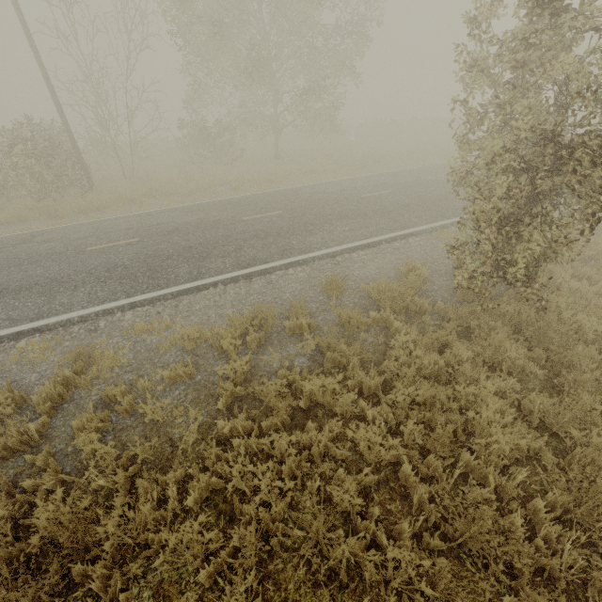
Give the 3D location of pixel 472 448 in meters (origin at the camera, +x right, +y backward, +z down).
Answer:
(2.31, -4.05, 1.98)

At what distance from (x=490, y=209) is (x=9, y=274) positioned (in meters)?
11.6

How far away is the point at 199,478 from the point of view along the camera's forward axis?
3.74 metres

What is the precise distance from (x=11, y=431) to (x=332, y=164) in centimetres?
1966

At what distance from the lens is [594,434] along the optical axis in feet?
11.9

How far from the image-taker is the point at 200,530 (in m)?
3.14

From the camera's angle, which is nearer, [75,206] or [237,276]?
[237,276]

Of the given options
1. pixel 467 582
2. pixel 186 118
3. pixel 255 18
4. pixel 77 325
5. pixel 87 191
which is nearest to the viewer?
pixel 467 582

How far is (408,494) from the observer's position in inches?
145

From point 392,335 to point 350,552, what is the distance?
3.57 metres

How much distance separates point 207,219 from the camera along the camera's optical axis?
11.0 metres

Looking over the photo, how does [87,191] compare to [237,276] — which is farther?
[87,191]

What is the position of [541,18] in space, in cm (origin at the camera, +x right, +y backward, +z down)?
(393, -493, -463)

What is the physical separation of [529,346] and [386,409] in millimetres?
3308

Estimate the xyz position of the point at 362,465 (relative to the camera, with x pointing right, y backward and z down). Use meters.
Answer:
(0.82, -3.99, 2.17)

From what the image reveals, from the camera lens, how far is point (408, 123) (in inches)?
1118

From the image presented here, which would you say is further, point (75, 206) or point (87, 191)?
point (87, 191)

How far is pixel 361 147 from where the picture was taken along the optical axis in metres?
23.0

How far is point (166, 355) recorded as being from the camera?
563 centimetres

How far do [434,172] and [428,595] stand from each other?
16486 mm

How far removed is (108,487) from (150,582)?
131 cm

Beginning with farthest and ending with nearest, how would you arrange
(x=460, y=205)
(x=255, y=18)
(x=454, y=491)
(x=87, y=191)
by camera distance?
(x=255, y=18), (x=87, y=191), (x=460, y=205), (x=454, y=491)
